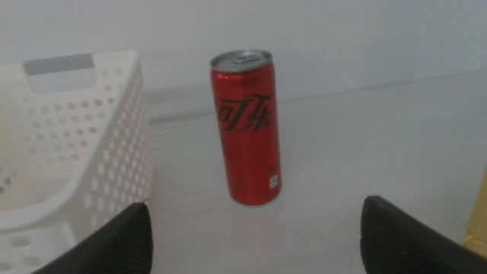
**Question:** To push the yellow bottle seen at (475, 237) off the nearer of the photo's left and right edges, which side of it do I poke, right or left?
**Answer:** left

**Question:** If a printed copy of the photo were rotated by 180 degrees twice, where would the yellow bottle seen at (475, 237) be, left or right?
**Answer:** right

